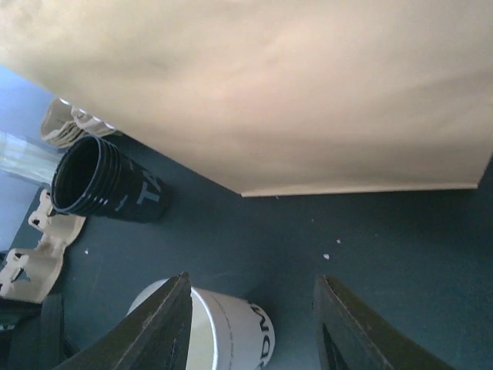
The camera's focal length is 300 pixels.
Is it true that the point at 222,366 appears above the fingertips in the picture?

No.

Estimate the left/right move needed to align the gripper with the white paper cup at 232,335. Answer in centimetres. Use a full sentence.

The left/right displacement of the white paper cup at 232,335 relative to the tool tip is 1.1 centimetres to the left.

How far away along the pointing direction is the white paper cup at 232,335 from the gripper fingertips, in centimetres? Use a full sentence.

For the fingertips to be even with the white paper cup at 232,335, the arm must advance 6.5 centimetres.

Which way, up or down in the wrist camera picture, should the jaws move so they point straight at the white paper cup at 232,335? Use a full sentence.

To aim directly at the white paper cup at 232,335, the end effector must shift, in its own camera frame, down.

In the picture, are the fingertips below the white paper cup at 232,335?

No.

